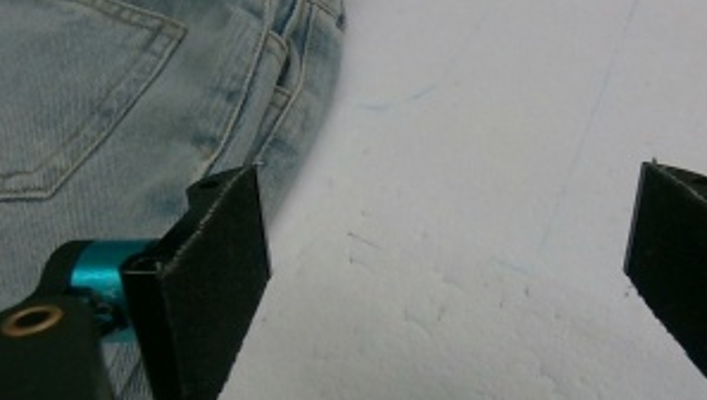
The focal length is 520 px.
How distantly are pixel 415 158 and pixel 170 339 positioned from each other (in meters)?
0.153

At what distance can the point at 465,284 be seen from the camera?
6.85 inches

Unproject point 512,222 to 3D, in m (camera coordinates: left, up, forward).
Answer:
(-0.060, -0.008, 0.189)

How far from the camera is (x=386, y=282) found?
17.7 centimetres

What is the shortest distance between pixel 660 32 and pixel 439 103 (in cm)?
13.1

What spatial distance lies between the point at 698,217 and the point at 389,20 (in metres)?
0.223

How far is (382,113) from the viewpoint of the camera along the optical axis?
23.3cm

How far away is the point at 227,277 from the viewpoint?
3.73 inches

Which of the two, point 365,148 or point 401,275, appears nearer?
point 401,275

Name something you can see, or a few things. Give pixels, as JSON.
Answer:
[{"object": "denim shorts", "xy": [70, 72]}]

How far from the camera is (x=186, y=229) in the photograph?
3.40 inches

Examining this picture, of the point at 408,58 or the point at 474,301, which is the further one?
the point at 408,58

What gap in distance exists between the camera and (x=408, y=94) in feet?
0.789

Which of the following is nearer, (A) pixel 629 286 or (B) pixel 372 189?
(A) pixel 629 286

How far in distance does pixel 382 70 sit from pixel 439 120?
0.146 feet

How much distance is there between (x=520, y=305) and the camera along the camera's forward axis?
167mm

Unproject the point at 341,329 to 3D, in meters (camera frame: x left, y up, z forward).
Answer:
(0.004, -0.042, 0.168)

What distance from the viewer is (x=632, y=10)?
0.273m
